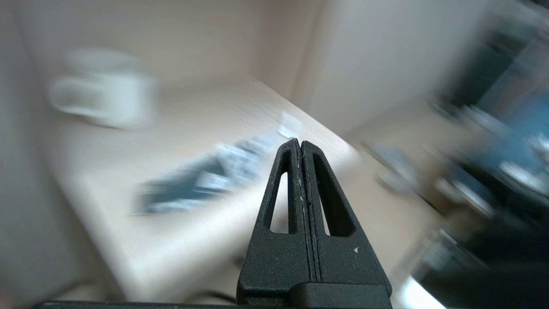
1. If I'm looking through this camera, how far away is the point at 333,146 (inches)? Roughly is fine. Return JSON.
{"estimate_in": 22}
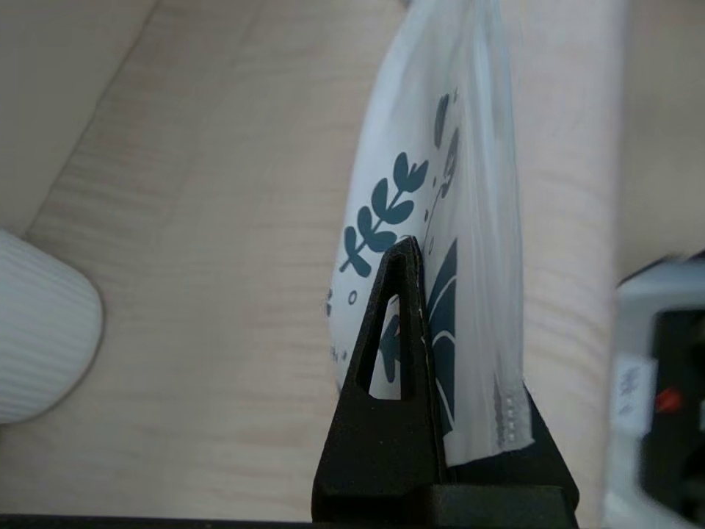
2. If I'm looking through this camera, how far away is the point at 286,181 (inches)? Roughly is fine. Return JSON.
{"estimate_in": 11}
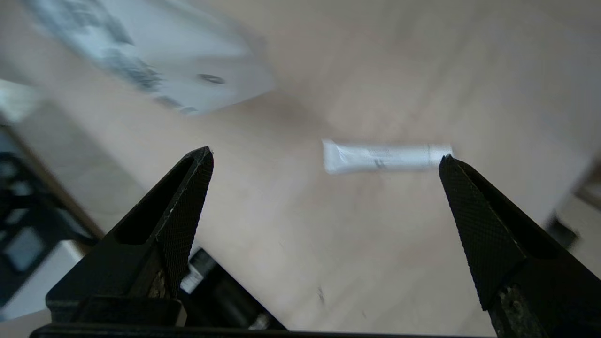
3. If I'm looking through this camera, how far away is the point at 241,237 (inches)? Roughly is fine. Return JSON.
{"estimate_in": 8}
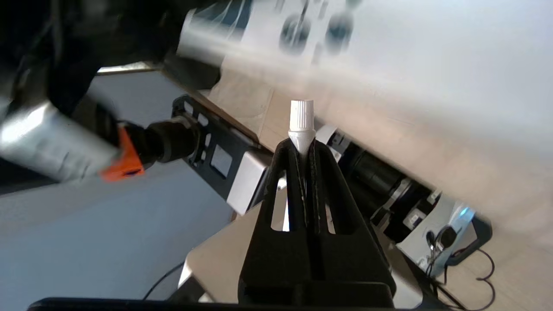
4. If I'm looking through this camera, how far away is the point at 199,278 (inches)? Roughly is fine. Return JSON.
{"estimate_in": 11}
